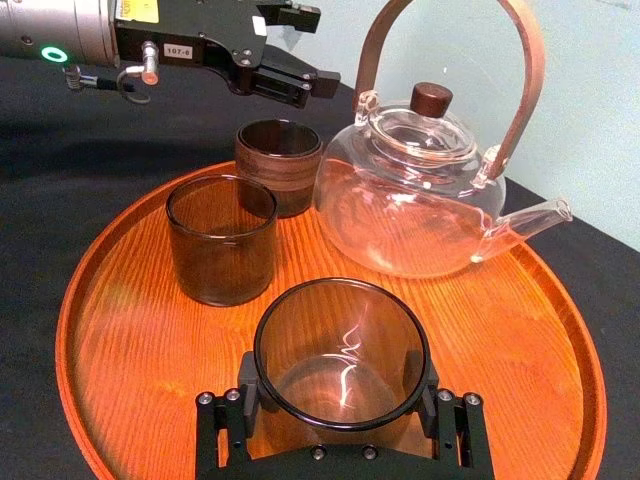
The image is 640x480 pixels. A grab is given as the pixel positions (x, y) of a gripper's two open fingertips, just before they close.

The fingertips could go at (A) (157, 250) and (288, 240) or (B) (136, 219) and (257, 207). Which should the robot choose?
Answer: A

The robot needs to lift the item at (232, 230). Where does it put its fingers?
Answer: [[153, 243], [291, 238]]

